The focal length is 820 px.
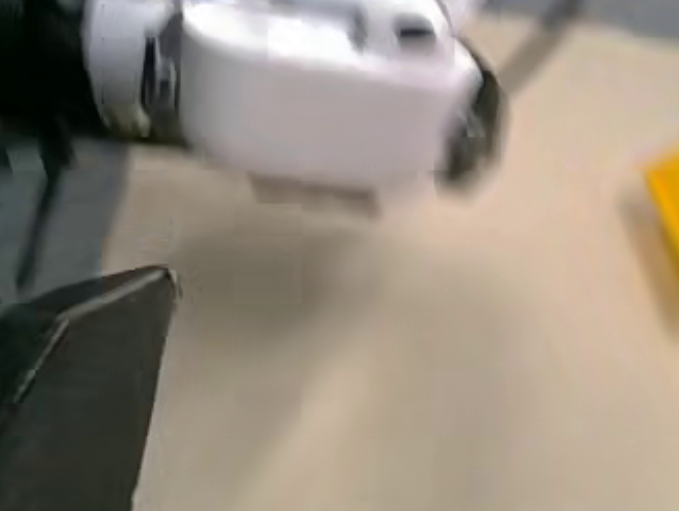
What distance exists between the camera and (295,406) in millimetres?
306

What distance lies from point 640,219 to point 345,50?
362mm

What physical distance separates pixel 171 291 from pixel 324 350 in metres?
0.23

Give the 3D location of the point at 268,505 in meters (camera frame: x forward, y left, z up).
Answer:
(0.267, 0.022, -0.081)

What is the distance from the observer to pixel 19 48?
0.31 metres

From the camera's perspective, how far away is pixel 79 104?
31.9 cm

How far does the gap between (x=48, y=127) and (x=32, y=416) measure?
0.28m

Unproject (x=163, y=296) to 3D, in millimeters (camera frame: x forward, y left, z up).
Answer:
(100, 21, -5)

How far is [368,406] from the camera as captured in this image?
1.017 feet

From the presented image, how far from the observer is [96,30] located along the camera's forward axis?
11.94 inches

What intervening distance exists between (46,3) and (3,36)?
0.063ft

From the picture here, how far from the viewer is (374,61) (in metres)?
0.14

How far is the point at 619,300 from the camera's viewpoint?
1.267ft

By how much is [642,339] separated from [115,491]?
0.32 metres

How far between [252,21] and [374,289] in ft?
0.78

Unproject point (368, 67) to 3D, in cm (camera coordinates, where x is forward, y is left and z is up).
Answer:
(13.7, -0.5, 3.1)

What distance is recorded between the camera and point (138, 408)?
91mm

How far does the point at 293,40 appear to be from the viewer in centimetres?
13.7
